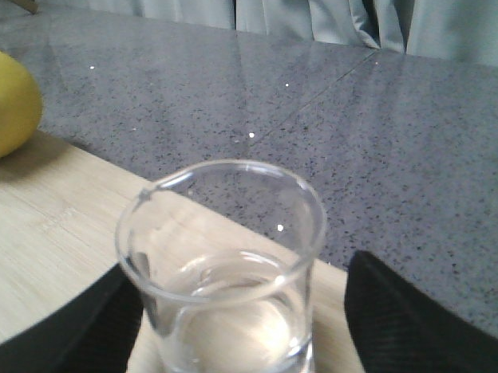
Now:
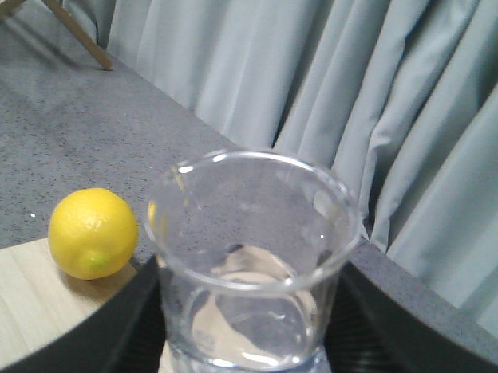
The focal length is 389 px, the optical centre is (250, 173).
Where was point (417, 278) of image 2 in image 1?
[453, 61]
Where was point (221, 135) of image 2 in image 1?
[176, 22]
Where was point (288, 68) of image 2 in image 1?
out of view
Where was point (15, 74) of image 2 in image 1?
out of view
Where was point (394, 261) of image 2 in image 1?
[418, 55]
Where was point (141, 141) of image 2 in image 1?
[79, 51]
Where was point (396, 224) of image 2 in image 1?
[403, 8]
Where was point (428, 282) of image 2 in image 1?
[468, 59]
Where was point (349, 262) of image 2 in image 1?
on the gripper
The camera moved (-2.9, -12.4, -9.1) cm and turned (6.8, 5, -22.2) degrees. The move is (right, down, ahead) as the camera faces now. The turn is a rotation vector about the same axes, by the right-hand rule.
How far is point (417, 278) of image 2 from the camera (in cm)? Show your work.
Match in image 1: (453, 61)
Lens distortion: small
With the camera's turn undone = (453, 61) rotated by (-6.8, -5, 22.2) degrees = (426, 185)
Disparity in y = 185 - 278 = -93 px
Pixels from centre = 185 - 173 = 12 px
Depth = (focal length * move down - pixels from centre * move ahead) / disparity = (389 * (-12.4) - 12 * (-9.1)) / (-93) = (-4823.6 - (-109.2)) / (-93) = -4714.4 / (-93) = 50.7 cm
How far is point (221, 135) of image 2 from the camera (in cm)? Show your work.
Match in image 1: (176, 22)
Lens distortion: small
With the camera's turn undone = (176, 22) rotated by (-6.8, -5, 22.2) degrees = (198, 48)
Disparity in y = 48 - 135 = -87 px
Pixels from centre = 48 - 173 = -125 px
Depth = (focal length * move down - pixels from centre * move ahead) / disparity = (389 * (-12.4) - (-125) * (-9.1)) / (-87) = (-4823.6 - 1137.5) / (-87) = -5961.1 / (-87) = 68.5 cm
